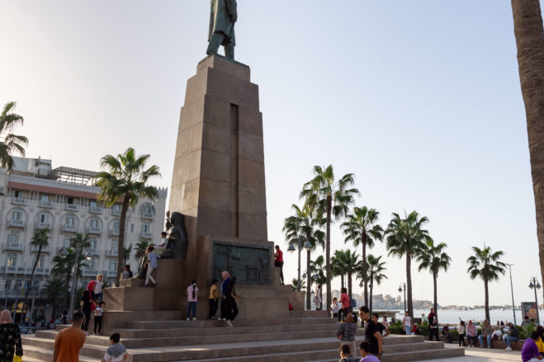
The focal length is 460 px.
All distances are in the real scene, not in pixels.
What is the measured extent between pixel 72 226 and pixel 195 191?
178 ft

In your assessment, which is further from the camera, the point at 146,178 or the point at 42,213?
the point at 42,213

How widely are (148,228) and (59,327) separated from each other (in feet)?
175

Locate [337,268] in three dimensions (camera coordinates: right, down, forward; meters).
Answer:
(7.97, 10.68, 55.65)

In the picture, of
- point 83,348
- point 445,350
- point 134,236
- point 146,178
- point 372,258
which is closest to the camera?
point 83,348

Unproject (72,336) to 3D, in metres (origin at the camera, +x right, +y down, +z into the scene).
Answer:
(-2.94, 2.30, 7.04)

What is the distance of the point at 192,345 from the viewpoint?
11414mm

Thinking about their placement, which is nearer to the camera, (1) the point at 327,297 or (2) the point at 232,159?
(2) the point at 232,159

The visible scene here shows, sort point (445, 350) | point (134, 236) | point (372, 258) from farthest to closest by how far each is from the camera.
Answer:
point (134, 236) > point (372, 258) > point (445, 350)

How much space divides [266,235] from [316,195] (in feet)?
63.7

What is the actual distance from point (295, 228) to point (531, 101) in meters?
40.3

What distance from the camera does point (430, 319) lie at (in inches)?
792

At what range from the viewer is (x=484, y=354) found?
16404 mm

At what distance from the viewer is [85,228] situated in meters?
65.0

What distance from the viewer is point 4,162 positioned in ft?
89.1

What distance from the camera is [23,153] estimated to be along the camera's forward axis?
27526 millimetres

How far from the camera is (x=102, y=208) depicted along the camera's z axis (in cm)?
6644

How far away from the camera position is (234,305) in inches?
535

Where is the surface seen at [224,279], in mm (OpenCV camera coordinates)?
(-1379, 2893, 13564)

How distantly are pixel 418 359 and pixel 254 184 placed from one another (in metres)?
8.22

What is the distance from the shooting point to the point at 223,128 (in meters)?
17.1

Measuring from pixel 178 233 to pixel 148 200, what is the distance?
55.6 meters

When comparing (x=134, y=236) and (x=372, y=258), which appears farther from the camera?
(x=134, y=236)
